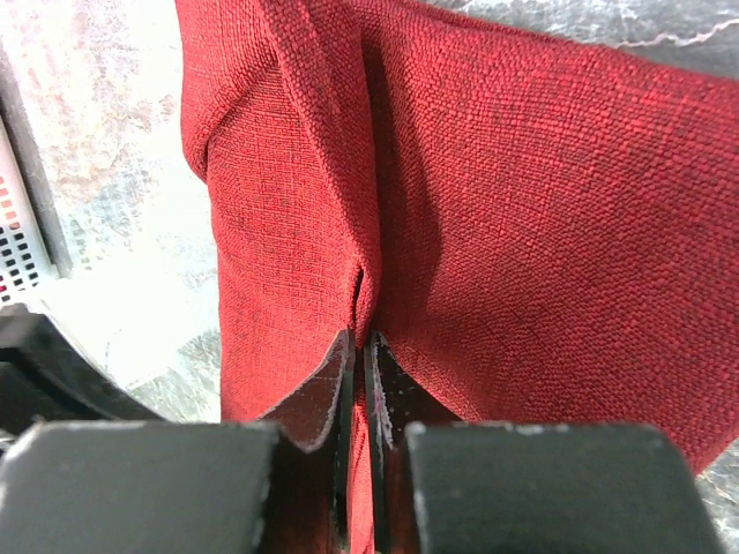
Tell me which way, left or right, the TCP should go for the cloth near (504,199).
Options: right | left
right
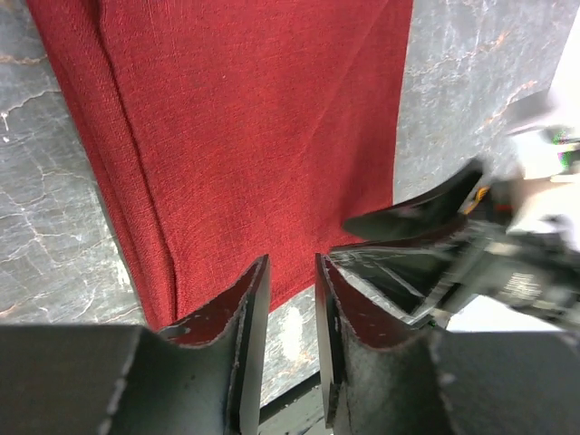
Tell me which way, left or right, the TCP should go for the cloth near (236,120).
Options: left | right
left
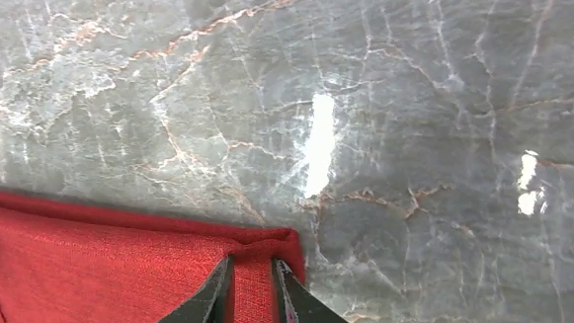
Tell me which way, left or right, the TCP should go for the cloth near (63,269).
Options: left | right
left
